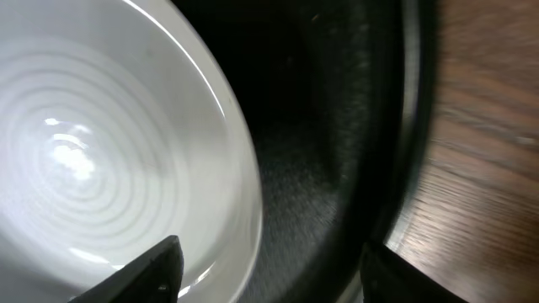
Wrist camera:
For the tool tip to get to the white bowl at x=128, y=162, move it 65 mm left, 13 mm up and 41 mm forward.
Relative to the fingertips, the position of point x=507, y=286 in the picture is lower.
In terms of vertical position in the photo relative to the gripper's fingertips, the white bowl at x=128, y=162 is further up.
